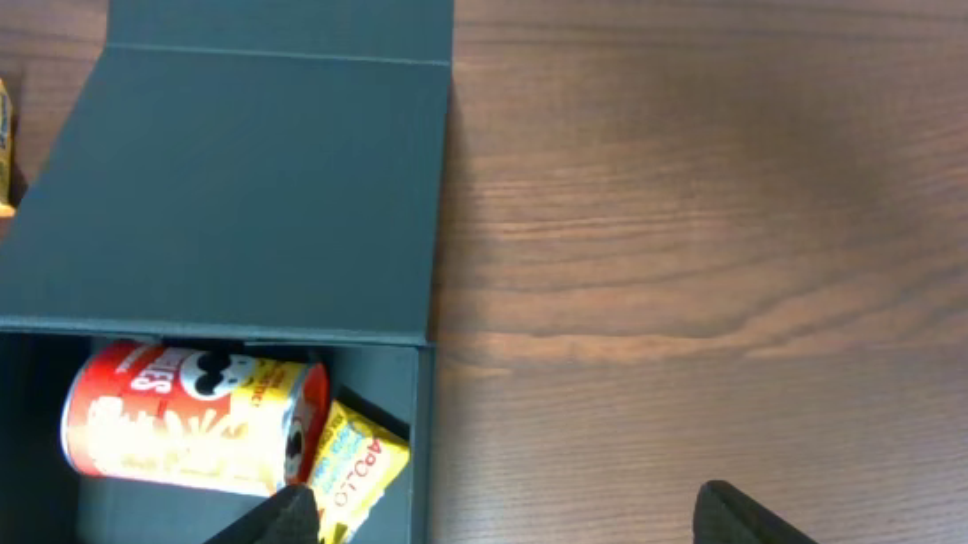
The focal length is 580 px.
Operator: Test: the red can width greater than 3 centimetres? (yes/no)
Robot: Yes
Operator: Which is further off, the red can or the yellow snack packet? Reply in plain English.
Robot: The yellow snack packet lies farther out.
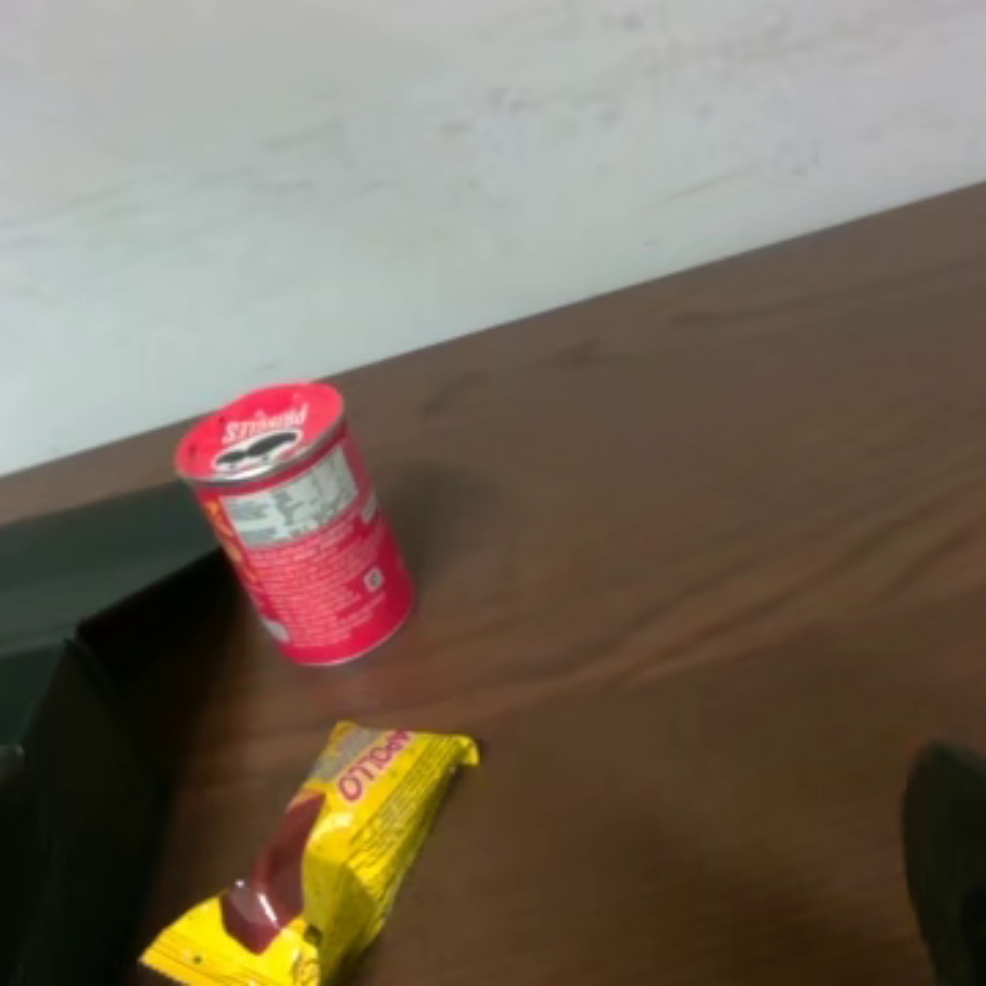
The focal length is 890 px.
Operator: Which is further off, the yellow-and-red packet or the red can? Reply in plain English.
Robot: The red can lies farther out.
